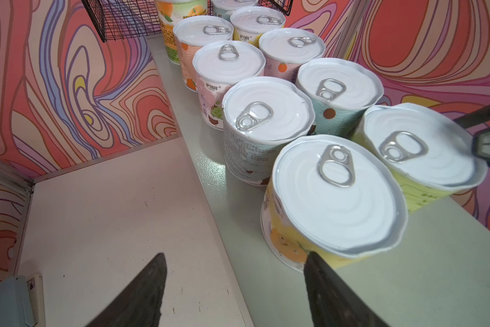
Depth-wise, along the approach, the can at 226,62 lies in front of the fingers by 15.3 cm.
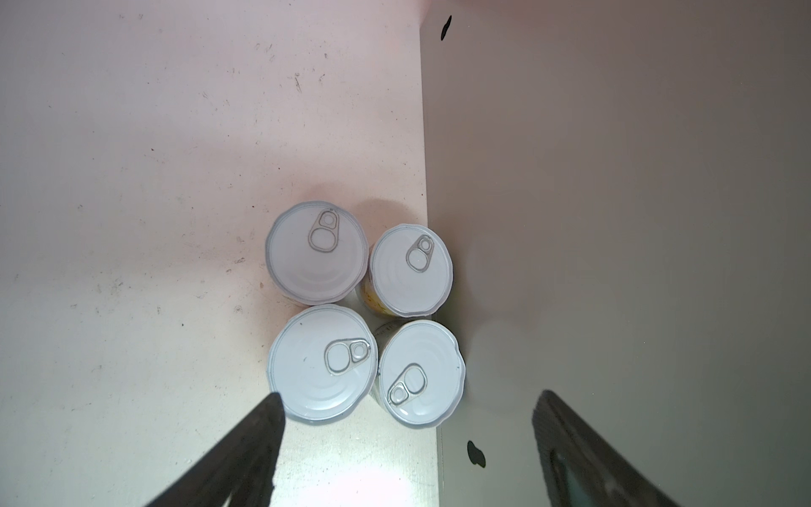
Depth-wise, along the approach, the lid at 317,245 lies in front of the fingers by 13.2 cm.
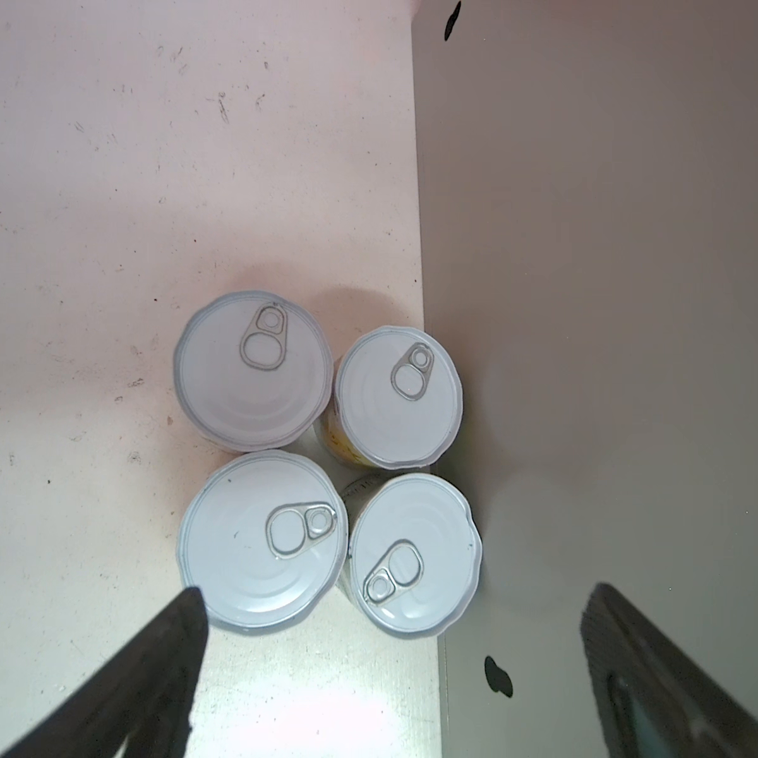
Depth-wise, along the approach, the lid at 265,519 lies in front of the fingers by 8.5 cm.
